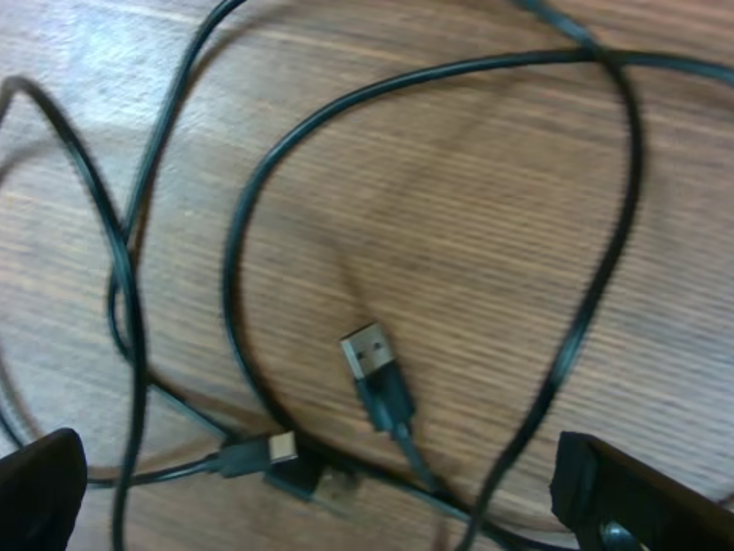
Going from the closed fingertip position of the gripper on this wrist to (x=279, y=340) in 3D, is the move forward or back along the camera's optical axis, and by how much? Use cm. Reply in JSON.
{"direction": "forward", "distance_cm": 5.9}

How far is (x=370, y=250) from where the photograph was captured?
14.9 centimetres

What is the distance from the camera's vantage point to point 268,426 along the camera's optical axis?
6.14 inches

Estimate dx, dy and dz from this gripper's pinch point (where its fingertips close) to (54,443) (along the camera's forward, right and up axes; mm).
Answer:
(-14, -46, 6)

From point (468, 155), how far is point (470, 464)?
0.302 ft

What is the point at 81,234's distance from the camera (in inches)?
6.06

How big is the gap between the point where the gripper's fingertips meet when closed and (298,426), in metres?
0.064

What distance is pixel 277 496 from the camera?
158 millimetres

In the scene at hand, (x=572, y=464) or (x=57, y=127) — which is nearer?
(x=572, y=464)

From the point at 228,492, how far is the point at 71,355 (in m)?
0.069

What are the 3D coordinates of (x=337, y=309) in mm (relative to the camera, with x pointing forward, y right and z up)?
(151, -9, -10)

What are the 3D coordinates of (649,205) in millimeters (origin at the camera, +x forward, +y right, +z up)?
(143, 78, 19)

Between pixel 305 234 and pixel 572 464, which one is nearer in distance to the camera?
pixel 572 464

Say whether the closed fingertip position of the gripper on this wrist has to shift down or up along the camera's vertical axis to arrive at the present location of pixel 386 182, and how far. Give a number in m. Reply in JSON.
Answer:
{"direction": "up", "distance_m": 0.062}

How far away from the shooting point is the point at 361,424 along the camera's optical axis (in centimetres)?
15.4

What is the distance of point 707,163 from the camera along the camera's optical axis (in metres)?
0.141

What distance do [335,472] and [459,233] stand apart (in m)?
0.083

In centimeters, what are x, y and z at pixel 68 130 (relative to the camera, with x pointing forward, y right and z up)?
(15.0, -9.5, 4.6)

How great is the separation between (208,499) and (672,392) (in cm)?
14.5

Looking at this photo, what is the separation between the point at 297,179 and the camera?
148mm

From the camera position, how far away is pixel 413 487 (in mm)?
153

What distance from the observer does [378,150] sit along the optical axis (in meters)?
0.146

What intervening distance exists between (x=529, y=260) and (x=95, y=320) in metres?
0.138

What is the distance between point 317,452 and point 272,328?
4.1 centimetres
